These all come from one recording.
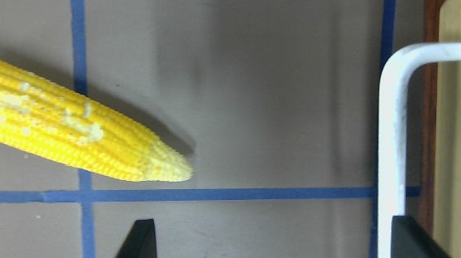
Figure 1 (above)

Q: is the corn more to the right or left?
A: left
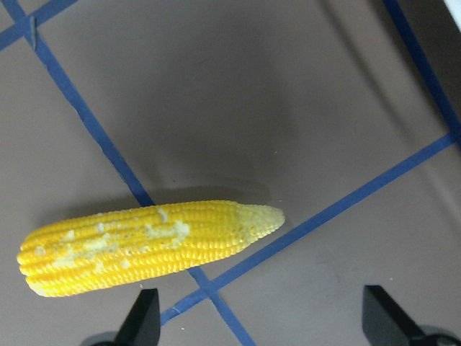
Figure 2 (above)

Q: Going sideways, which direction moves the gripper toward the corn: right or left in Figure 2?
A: left
